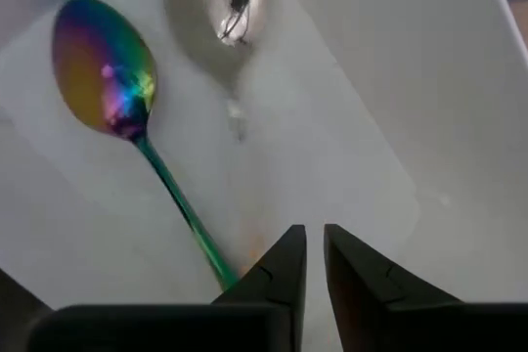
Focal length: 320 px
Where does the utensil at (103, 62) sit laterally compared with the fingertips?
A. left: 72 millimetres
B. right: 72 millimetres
A
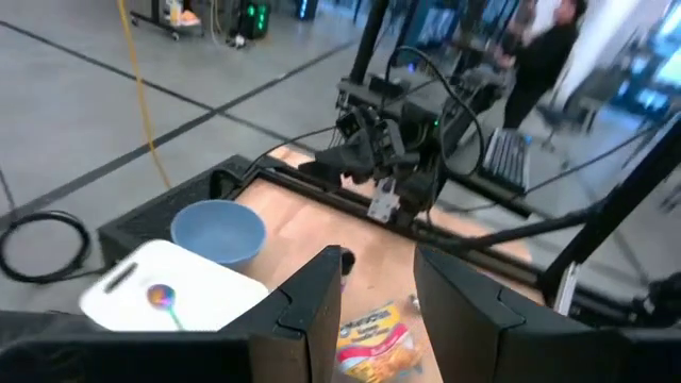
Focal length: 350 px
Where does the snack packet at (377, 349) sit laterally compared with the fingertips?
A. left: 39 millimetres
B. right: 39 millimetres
B
